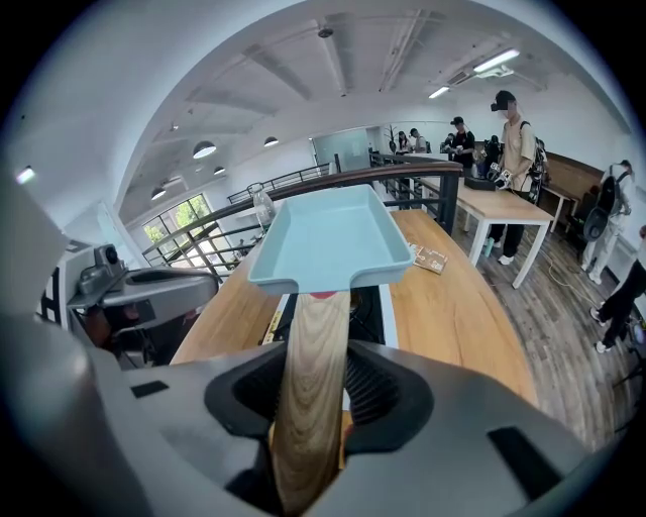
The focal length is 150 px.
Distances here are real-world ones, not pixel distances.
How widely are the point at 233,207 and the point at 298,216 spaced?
1.185 meters

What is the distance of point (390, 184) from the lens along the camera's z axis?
2814mm

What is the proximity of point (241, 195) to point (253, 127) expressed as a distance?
3042mm

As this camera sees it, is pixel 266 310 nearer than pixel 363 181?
Yes

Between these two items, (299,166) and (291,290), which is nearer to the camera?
(291,290)

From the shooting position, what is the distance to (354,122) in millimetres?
4431

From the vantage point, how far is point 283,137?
4.814 metres

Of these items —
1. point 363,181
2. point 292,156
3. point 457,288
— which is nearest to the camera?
point 457,288

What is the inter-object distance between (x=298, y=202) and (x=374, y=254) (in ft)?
0.449

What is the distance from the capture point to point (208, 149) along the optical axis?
2158 mm

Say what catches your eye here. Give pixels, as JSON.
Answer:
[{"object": "windows", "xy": [186, 218]}]

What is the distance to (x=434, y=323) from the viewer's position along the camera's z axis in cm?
29.2

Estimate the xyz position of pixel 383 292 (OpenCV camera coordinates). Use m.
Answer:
(0.125, 0.060, 0.304)

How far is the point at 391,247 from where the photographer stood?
0.145m

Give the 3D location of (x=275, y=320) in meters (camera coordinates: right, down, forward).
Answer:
(-0.106, 0.125, 0.316)

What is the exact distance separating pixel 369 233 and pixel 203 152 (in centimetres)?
380.9

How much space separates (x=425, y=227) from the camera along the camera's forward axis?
1.975 feet

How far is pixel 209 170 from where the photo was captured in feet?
15.329
